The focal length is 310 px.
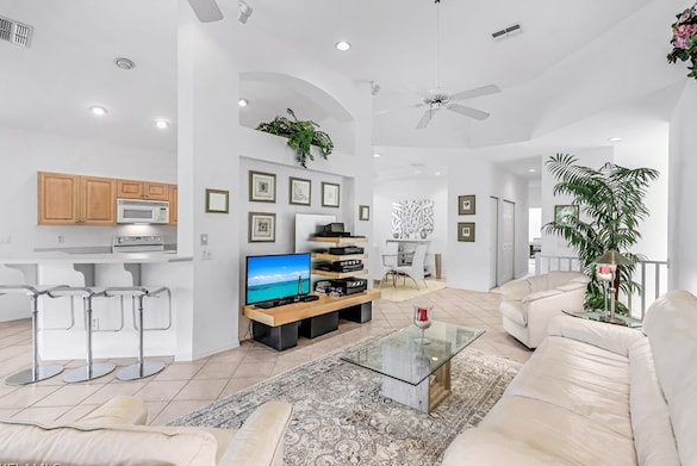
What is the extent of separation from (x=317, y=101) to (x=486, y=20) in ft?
7.46

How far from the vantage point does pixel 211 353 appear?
3140 millimetres

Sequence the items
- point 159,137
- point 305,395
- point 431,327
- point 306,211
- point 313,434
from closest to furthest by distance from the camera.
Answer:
point 313,434 < point 305,395 < point 431,327 < point 306,211 < point 159,137

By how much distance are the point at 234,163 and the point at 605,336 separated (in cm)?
354

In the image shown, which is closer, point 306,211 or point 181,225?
point 181,225

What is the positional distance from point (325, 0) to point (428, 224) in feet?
20.7

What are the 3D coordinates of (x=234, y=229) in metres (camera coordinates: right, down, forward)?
(-1.20, -0.04, 3.31)

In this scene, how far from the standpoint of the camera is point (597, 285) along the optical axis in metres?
3.57

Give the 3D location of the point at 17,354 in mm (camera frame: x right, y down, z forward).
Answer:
(-3376, 1239, 3306)

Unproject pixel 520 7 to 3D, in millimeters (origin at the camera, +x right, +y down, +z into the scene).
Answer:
(1714, -2247, 2971)

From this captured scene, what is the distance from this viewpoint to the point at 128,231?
575 centimetres

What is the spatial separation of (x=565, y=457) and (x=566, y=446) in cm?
7

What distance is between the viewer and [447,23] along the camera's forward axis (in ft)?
10.6

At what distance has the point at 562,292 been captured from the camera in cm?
321

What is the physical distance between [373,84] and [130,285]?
4.04 m

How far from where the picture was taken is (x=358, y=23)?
332cm

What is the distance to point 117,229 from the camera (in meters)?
5.63

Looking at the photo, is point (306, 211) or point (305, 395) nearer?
point (305, 395)

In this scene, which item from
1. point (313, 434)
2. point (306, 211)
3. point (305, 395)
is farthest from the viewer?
point (306, 211)

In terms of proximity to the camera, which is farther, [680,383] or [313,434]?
[313,434]

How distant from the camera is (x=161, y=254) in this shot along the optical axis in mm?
3076

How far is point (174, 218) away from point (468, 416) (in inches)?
235

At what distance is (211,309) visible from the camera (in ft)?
10.4
